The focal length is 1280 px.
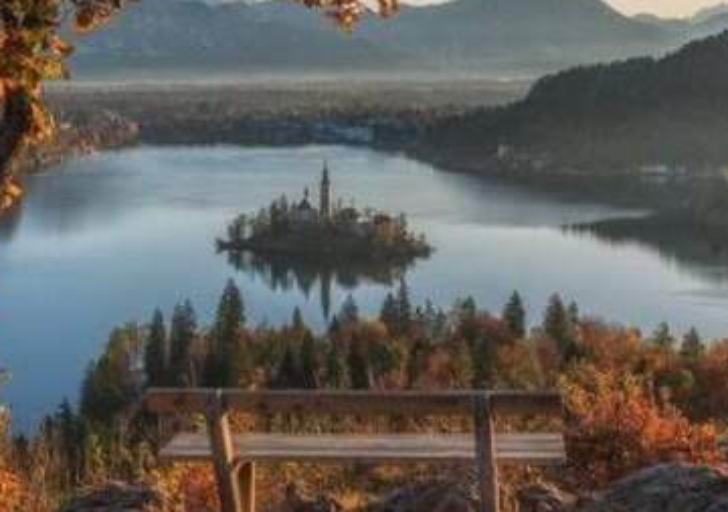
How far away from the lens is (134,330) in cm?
7092

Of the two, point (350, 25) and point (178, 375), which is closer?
point (350, 25)

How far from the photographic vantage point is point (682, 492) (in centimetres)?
733

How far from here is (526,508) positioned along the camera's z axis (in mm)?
7620

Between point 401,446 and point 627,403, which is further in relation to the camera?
point 627,403

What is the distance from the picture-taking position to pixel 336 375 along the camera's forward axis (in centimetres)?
5722

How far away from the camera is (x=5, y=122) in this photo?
607 centimetres

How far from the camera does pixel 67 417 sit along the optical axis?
1941 inches

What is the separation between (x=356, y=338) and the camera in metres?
68.5

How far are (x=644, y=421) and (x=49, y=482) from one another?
5013 millimetres

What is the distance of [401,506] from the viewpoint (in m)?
7.24

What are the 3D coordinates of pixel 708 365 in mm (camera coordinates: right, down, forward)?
(14049, 4446, 52778)

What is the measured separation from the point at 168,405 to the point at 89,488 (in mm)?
1091

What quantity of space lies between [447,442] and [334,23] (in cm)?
228

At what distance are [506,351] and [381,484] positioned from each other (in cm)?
5129

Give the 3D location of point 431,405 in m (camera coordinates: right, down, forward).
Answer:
(0.33, 0.73, 6.28)

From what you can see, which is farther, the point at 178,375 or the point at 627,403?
the point at 178,375

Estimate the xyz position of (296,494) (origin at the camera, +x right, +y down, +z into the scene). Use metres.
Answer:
(-0.43, 1.50, 8.06)

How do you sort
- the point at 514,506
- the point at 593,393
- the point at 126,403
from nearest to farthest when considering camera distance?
the point at 514,506
the point at 593,393
the point at 126,403

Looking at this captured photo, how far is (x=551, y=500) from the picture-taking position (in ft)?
25.1

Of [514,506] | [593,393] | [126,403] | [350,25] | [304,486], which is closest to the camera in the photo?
[350,25]

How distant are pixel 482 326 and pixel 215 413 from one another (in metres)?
65.0

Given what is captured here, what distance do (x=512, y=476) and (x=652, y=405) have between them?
1557 millimetres
